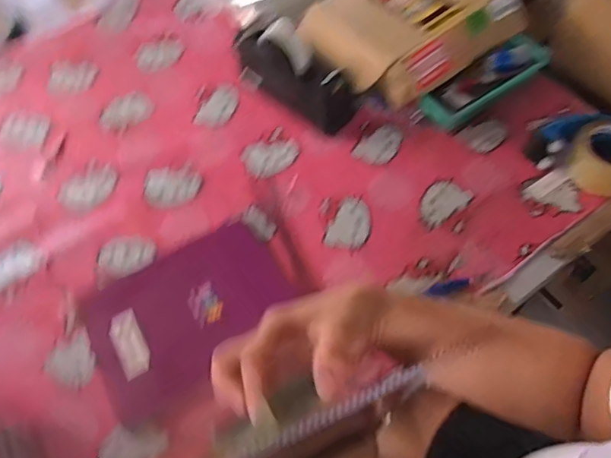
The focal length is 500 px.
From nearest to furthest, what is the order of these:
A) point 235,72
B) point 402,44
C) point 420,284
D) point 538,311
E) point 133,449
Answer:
point 133,449 < point 420,284 < point 402,44 < point 235,72 < point 538,311

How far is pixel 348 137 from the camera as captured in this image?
796mm

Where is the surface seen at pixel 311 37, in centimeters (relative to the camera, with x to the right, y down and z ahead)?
(1.1, -30.2, 81.4)

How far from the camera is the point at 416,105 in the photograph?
773 mm

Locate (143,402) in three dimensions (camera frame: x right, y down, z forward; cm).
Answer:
(-19.0, 20.5, 58.9)

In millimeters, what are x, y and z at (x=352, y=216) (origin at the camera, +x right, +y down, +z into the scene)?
(69, -16, 706)

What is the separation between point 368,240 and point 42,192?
1.588ft

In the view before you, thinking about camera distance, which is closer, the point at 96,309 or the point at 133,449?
the point at 133,449

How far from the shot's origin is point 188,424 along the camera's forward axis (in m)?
0.58

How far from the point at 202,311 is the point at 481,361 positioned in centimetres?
36.8

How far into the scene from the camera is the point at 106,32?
983mm

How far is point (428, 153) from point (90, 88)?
1.884ft

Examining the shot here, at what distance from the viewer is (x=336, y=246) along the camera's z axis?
697 mm

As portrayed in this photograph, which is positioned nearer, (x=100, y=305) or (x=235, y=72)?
(x=100, y=305)

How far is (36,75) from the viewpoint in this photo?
3.044 feet

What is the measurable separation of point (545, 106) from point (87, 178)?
75.1cm

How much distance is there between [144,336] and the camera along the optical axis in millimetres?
631

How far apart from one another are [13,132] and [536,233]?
81.5 centimetres

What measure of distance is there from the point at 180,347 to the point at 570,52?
89.8cm

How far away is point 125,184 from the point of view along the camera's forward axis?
0.77 meters

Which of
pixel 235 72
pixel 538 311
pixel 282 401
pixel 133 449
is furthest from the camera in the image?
pixel 538 311

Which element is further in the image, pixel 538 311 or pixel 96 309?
pixel 538 311

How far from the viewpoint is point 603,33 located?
2.775 feet
